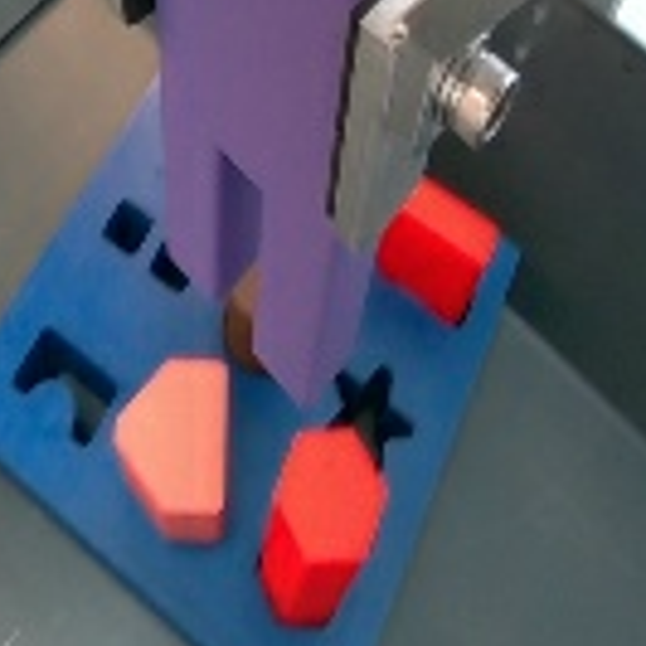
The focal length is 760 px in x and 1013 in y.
In three-dimensional space, how far apart are point (x=187, y=293) and point (x=41, y=429)? Answer in centimeters. Round it. Tell me briefly. Answer: Close to 9cm.
Say the depth of point (x=361, y=643). Answer in centimeters. Round it. Tell me briefly. Answer: Approximately 37cm.
camera to point (x=12, y=337) distance pls
Answer in centimeters. Round it. Tell me briefly. Answer: It's roughly 39cm from the lens.
Point (x=94, y=293) — depth? Answer in centimeters. Round it. Tell me briefly. Answer: Point (x=94, y=293) sits about 41cm away.
How far into the scene is point (x=41, y=429), counting from the camera? Answer in centimeters. Round it. Tell me briefly. Answer: I'd estimate 38cm.
At what distance from the camera does point (x=391, y=590) appear? Answer in centimeters. Round it. Tell me briefly. Answer: Estimated at 38cm.
Give me the depth of point (x=303, y=624). Answer in centimeters. Round it. Tell me briefly. Answer: About 36cm from the camera.
Let me know the depth of point (x=187, y=293). Answer in centimeters. Round it. Tell me briefly. Answer: The depth is 41cm.
